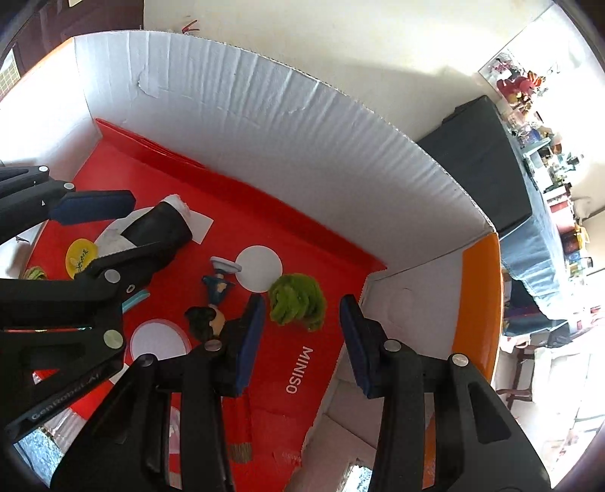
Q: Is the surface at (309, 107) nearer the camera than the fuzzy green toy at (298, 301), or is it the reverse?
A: The nearer one is the surface at (309, 107).
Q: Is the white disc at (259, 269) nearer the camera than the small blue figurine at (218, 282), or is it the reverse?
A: The nearer one is the small blue figurine.
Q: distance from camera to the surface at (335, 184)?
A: Its depth is about 11.1 centimetres.
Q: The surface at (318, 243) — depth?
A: I'd say 16.0 centimetres.
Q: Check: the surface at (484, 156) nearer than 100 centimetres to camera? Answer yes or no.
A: Yes
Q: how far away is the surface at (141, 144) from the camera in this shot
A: I'd say 12.3 centimetres.
